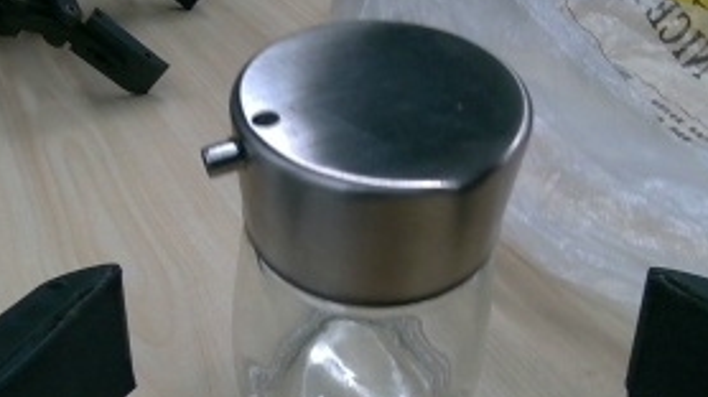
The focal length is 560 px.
Planning a pinch grasp on the brushed steel lid: how wide is it (centimeters)?
approximately 4.6 cm

From this vantage point, how far off is the brushed steel lid (centimeters)?
approximately 8.4 cm

